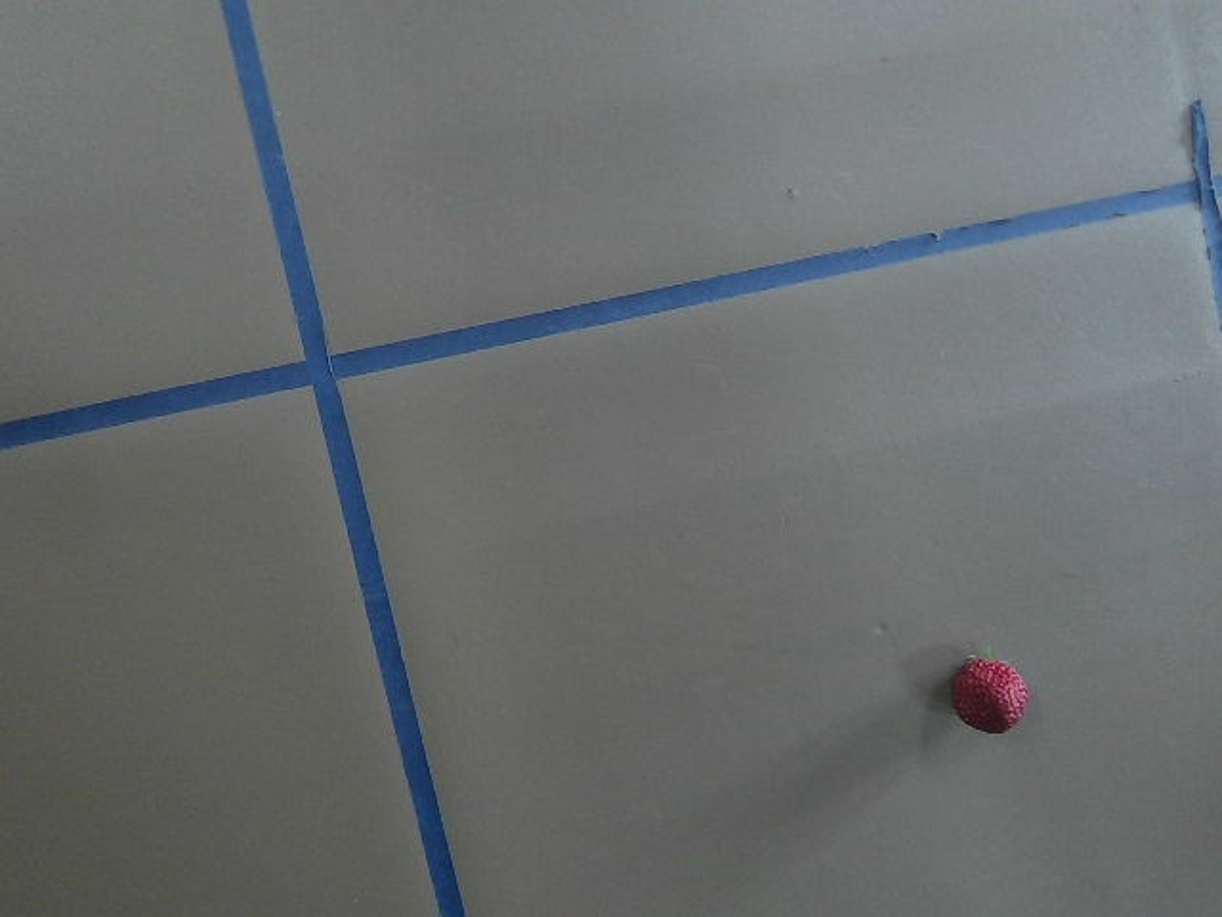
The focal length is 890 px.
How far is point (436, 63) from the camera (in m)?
0.355
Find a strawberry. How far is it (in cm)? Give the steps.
Pixel: (990, 688)
Opposite edges: (978, 729), (1000, 662)
Apparent size = √((1000 − 978)² + (729 − 662)²) = 71 px
Physical size ≈ 3.0 cm
Distance from the camera = focal length × physical size / apparent size = 890 × 3.0 / 71 = 37.6 cm
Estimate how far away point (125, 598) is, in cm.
34.4
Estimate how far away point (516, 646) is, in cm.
36.5
